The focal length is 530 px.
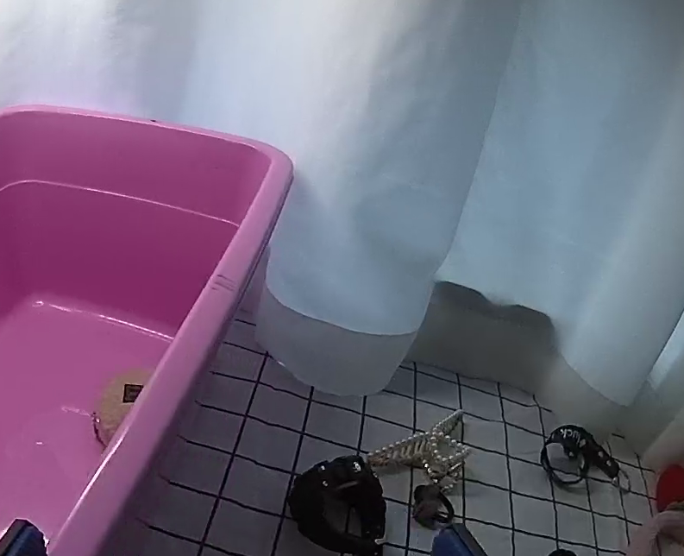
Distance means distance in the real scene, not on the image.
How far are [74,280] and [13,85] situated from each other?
0.609ft

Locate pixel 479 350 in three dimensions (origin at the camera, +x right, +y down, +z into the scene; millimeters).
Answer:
(139, 68, 516)

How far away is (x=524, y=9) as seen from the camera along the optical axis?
0.363 metres

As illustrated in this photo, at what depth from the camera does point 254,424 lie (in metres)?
0.398

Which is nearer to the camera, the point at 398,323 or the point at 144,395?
the point at 144,395

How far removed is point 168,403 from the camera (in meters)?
0.164

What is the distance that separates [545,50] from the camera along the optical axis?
0.383 m

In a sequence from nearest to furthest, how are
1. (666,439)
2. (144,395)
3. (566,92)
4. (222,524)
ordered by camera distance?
(144,395) < (222,524) < (566,92) < (666,439)

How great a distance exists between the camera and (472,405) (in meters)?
0.491

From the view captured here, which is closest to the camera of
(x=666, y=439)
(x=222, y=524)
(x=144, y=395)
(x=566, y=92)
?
(x=144, y=395)

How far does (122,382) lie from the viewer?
1.119 feet

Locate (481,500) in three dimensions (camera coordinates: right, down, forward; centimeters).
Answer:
(12.1, 17.5, 39.9)

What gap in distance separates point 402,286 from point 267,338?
0.131 m

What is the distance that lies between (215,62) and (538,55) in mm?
260

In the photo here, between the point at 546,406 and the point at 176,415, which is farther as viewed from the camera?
the point at 546,406

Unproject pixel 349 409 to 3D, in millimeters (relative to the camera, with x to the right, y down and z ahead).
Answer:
(8, 110, 439)

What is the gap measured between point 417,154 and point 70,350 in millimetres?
317

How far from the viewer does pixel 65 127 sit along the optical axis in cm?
36.9

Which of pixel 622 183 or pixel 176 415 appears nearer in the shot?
pixel 176 415

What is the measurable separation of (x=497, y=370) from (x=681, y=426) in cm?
21.6

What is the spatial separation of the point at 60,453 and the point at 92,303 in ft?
0.526

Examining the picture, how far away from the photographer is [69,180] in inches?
15.30

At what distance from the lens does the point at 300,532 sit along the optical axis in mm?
332
